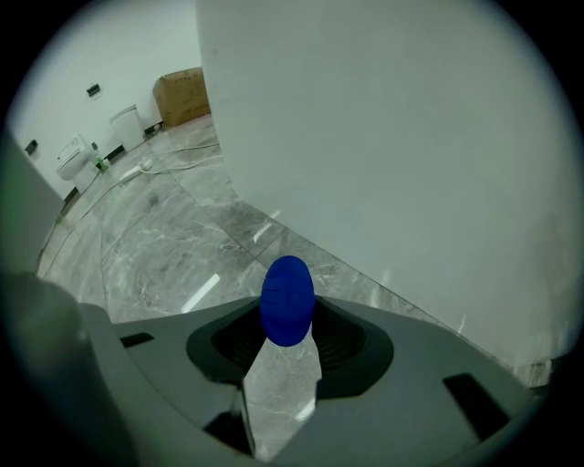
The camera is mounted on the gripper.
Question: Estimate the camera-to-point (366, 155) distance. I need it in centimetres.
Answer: Somewhere near 12.0 centimetres.

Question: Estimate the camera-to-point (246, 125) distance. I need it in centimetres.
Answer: Somewhere near 18.1 centimetres.

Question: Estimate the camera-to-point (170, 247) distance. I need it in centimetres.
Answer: Somewhere near 27.2 centimetres.

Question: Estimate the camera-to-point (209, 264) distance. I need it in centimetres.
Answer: Somewhere near 25.7 centimetres.

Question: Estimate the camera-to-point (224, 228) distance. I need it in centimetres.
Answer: Somewhere near 30.8 centimetres.

